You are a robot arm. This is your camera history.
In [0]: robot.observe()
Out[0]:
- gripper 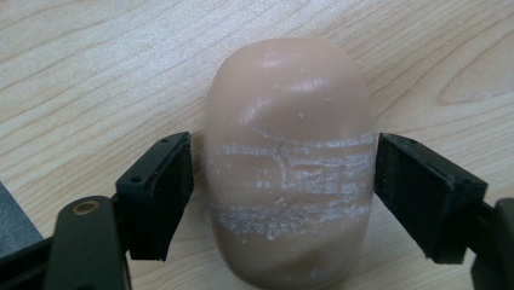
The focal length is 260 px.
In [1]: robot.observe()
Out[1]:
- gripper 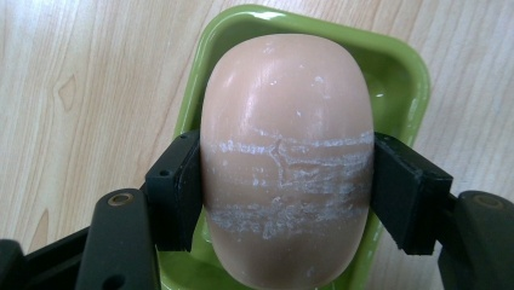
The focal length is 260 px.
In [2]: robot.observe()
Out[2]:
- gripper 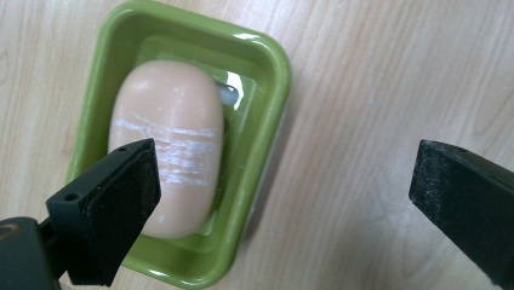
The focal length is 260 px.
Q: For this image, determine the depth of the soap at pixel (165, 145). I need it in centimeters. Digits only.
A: 11.8
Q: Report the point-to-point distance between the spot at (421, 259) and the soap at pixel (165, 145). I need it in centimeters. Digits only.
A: 15.3
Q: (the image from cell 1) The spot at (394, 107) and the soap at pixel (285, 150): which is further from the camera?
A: spot at (394, 107)
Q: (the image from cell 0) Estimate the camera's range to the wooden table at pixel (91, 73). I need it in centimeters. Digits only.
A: 9.8
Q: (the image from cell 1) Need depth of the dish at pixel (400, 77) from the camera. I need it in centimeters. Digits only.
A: 10.0
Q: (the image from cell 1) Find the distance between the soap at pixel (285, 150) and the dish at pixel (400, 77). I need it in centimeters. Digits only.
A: 6.4
